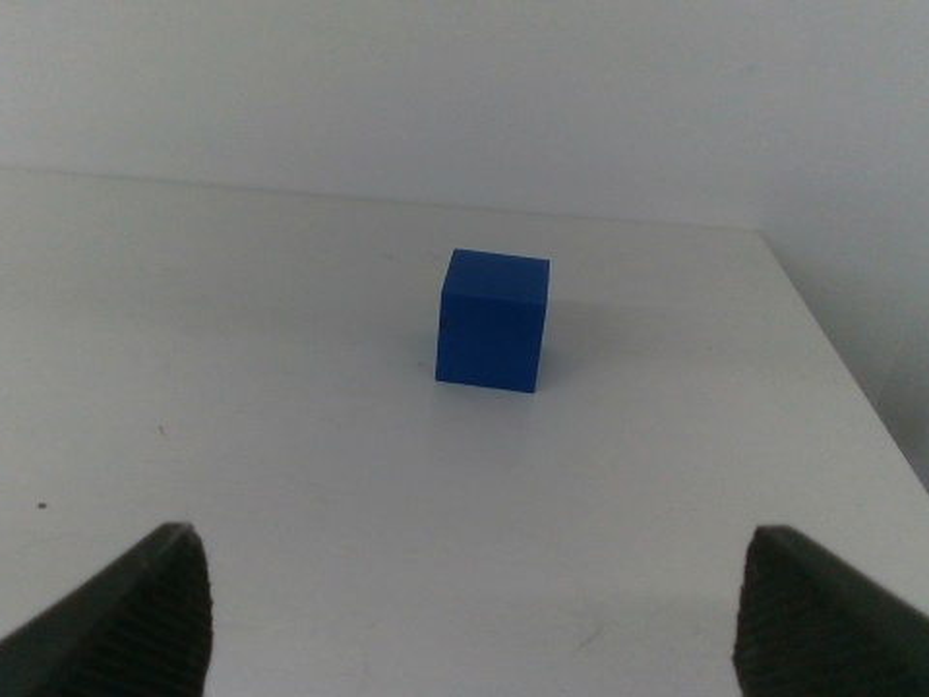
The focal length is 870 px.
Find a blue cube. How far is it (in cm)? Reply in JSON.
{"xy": [494, 318], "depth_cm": 42.1}
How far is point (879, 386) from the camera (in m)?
0.708
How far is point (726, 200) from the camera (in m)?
0.640
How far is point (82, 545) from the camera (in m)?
0.328
